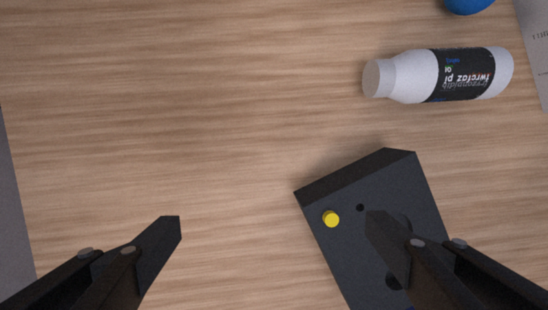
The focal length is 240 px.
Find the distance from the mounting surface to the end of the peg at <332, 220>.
approx. 0.6 centimetres
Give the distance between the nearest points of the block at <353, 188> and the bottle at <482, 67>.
approx. 3.8 centimetres
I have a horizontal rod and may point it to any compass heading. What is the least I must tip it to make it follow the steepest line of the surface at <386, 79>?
approx. 14 deg
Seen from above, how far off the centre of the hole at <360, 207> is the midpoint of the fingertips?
approx. 7.2 centimetres
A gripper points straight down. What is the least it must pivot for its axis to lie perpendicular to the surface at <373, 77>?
approx. 90 deg
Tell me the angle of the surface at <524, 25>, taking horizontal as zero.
approx. 90 deg
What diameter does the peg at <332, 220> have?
approx. 1.1 centimetres
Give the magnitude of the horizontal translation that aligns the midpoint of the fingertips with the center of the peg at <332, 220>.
approx. 5.0 centimetres
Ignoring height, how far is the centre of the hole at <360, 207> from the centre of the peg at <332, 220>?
approx. 2.5 centimetres
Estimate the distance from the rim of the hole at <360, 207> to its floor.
approx. 0.8 centimetres
